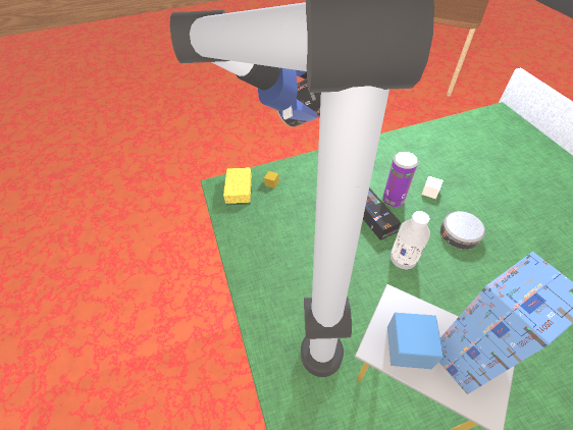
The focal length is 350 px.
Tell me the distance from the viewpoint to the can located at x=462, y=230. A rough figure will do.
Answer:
75 cm.
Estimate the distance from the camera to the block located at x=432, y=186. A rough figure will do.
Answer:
83 cm.
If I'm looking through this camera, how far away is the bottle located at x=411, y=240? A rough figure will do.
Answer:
66 cm.
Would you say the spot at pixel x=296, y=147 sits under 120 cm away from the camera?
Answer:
No.
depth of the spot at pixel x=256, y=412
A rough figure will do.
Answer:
120 cm.
